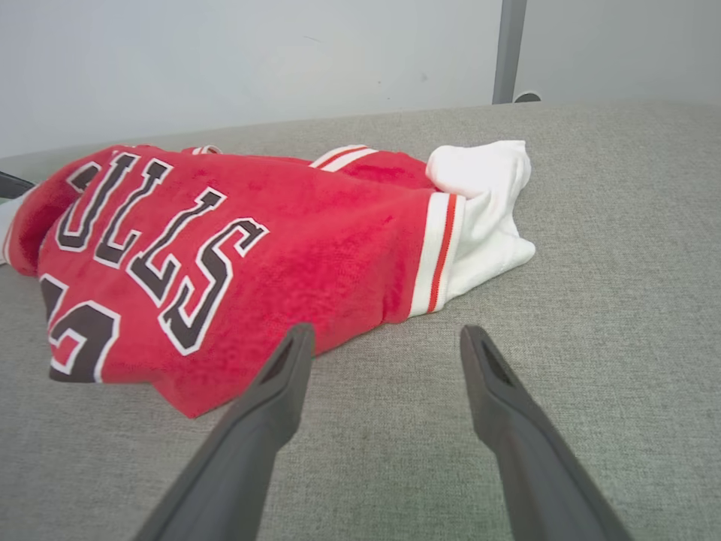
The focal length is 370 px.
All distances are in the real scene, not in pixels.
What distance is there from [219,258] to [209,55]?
48.6 centimetres

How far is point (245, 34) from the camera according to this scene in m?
0.502

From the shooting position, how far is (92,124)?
2.016ft

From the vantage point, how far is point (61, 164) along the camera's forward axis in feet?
1.295

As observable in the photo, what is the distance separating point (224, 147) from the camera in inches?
13.99

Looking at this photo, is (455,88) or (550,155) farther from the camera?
(455,88)

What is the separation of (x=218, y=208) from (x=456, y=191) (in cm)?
13.0

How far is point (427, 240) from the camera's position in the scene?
0.178 metres

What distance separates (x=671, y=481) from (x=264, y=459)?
16.2cm

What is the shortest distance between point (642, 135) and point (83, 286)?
0.398 m

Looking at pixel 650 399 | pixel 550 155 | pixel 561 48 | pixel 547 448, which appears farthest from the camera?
pixel 561 48

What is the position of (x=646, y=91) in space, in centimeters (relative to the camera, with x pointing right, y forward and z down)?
(42.3, 51.7, -26.6)

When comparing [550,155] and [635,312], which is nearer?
[635,312]

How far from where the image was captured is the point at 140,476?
6.80 inches

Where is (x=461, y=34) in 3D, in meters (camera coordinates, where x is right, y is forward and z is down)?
(0.133, 0.480, -0.312)

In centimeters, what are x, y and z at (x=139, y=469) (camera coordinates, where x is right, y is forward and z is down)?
(-10.2, 17.5, 9.2)

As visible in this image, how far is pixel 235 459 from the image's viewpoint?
0.224ft

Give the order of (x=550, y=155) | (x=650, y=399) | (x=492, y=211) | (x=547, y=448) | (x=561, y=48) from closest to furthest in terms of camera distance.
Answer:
(x=547, y=448) < (x=650, y=399) < (x=492, y=211) < (x=550, y=155) < (x=561, y=48)

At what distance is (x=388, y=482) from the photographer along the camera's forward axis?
155 mm

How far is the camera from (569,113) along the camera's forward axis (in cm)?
32.6

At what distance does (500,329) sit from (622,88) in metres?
0.551

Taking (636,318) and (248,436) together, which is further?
(636,318)

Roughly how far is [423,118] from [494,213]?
19.0 cm
